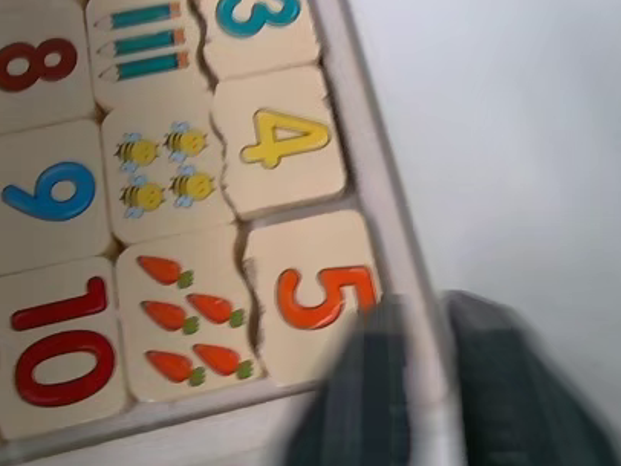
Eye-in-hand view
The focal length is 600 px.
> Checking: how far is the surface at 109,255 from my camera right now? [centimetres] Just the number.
13.9
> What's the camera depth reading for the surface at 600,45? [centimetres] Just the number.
14.6
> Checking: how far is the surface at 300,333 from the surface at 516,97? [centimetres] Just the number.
7.7
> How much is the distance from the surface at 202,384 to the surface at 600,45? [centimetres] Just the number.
12.6
